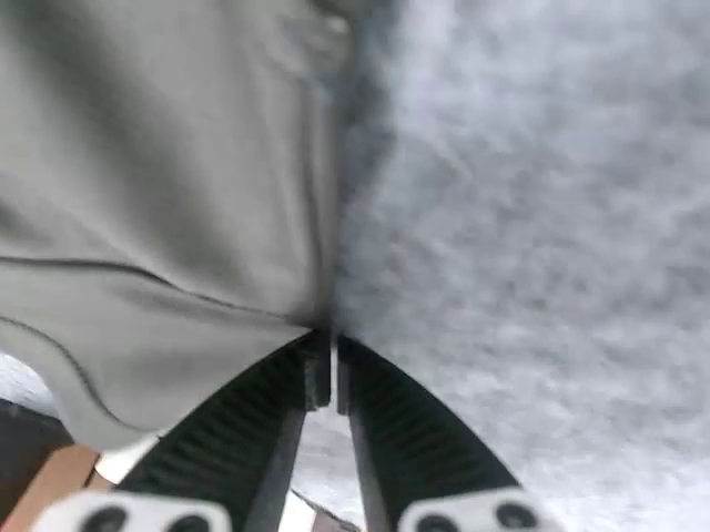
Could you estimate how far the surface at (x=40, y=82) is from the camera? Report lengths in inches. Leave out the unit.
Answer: 3.1
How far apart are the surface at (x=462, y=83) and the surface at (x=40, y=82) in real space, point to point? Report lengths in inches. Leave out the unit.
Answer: 2.6
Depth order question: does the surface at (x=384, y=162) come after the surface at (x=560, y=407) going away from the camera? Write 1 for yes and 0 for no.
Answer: 0
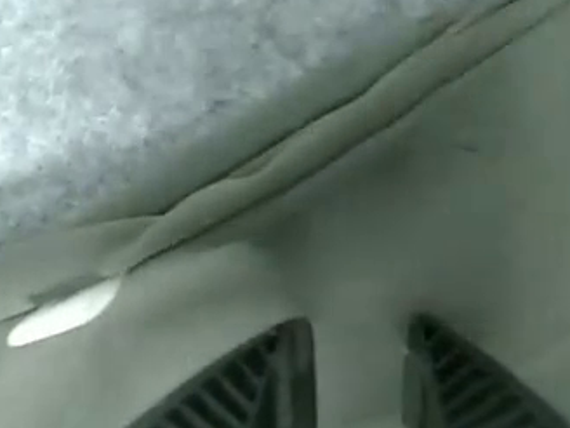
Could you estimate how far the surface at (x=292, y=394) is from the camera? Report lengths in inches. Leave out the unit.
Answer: 4.7
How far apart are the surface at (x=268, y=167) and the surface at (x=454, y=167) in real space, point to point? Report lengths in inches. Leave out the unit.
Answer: 1.2
